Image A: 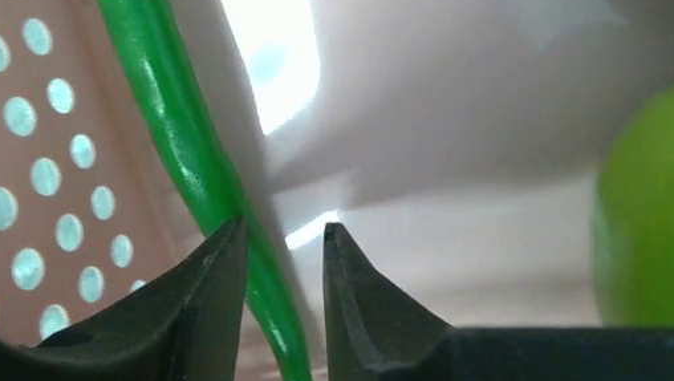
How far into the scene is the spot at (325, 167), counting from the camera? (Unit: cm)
About 16.0 cm
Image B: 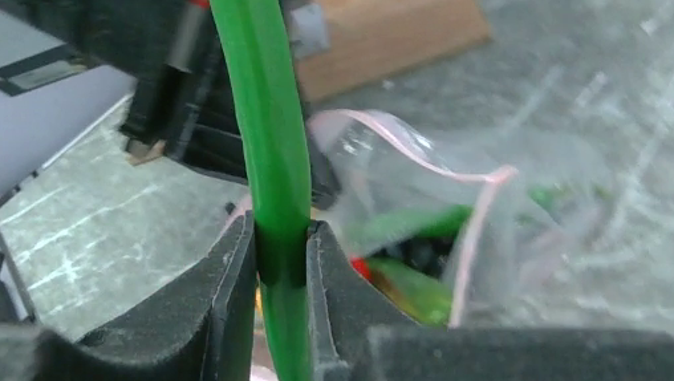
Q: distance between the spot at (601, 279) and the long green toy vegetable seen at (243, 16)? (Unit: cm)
About 39.0 cm
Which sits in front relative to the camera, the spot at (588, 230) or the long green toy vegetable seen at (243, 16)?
The long green toy vegetable seen at (243, 16)
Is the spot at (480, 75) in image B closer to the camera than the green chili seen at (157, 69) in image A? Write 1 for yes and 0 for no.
0
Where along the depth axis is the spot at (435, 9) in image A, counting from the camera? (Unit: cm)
About 13.8 cm
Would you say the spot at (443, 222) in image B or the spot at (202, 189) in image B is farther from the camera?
The spot at (202, 189) in image B
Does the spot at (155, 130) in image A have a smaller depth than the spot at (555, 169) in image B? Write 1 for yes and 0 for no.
1
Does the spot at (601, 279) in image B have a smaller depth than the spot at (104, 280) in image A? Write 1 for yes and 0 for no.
0
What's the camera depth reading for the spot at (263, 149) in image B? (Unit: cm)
About 12.3 cm
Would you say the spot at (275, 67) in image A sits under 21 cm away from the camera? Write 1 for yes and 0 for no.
1
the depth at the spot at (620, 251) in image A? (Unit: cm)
About 10.8 cm
